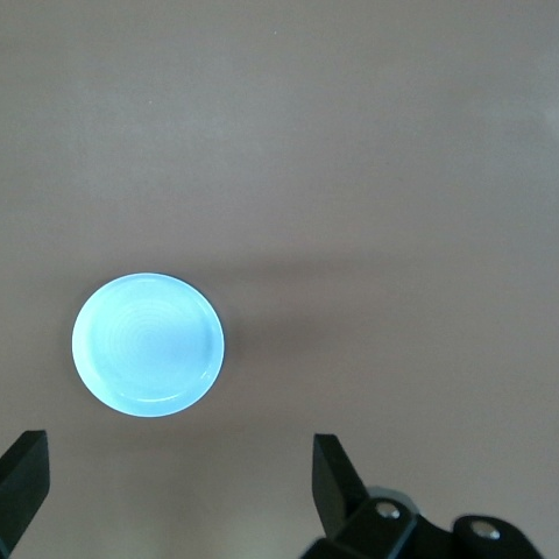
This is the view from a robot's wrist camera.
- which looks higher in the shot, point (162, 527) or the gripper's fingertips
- the gripper's fingertips
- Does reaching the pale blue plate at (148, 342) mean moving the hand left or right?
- left
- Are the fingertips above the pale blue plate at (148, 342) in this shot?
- no
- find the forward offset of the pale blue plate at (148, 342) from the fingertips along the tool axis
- about 397 mm
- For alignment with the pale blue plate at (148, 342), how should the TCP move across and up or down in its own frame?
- 69 mm to the left, 64 mm down
